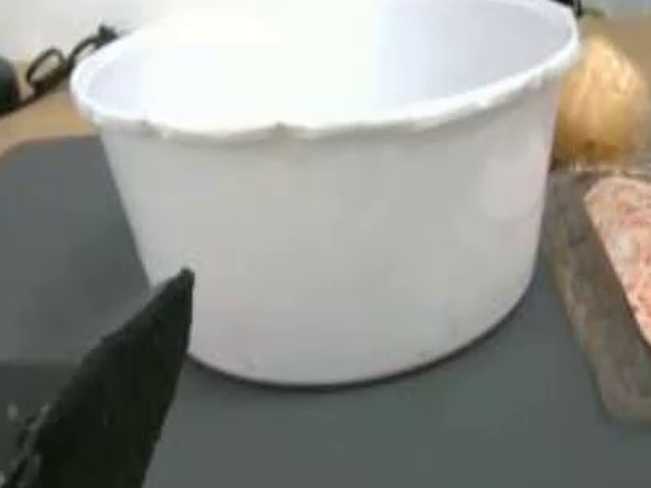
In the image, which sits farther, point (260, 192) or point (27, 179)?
point (27, 179)

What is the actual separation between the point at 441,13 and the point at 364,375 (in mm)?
191

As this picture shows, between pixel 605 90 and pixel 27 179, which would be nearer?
pixel 605 90

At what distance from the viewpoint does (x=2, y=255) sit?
48.3 cm

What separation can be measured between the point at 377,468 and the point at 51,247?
0.887 feet

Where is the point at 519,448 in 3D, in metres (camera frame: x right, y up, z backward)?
(0.072, -0.057, -0.281)

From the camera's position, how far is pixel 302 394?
33.0cm

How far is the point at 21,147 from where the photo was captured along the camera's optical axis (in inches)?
25.64

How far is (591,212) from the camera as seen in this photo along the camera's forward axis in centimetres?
40.1

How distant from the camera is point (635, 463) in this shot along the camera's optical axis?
0.263 meters

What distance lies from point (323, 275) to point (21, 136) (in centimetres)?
46.2

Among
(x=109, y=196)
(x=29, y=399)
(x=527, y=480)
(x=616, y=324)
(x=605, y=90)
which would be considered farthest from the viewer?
(x=109, y=196)

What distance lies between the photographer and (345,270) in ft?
0.994

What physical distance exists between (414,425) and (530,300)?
92mm

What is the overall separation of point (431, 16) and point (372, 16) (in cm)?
3.7

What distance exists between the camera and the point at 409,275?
30.8cm

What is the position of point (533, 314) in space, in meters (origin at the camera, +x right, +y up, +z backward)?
(0.097, -0.024, -0.351)

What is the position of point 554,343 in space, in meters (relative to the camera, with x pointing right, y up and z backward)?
(0.101, -0.032, -0.332)

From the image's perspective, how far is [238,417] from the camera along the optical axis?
12.79 inches

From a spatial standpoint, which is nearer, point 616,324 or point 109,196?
point 616,324

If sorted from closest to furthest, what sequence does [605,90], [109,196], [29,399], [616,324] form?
[29,399]
[616,324]
[605,90]
[109,196]

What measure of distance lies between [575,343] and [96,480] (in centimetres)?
27.0

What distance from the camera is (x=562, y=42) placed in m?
0.351
